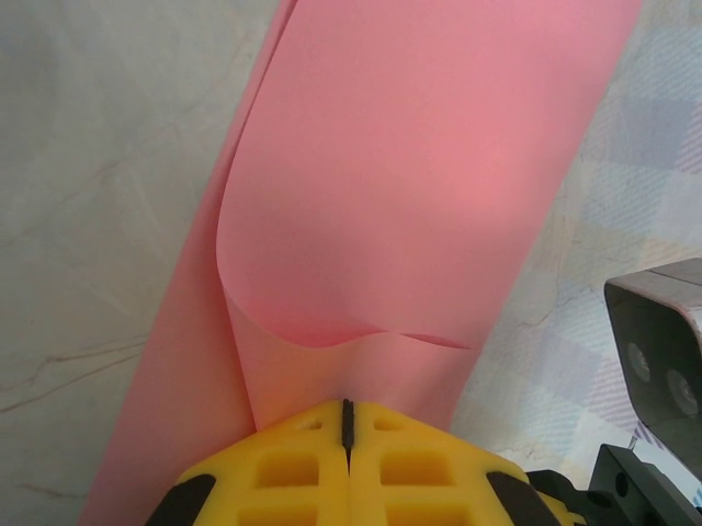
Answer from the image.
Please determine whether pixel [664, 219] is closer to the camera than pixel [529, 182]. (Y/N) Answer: N
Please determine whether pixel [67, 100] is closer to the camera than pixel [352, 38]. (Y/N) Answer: Y
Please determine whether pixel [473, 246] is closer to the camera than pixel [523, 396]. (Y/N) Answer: Y
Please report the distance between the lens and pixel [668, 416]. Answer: About 10.0 centimeters.
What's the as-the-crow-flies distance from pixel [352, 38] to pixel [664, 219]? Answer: I get 27.6 centimeters.
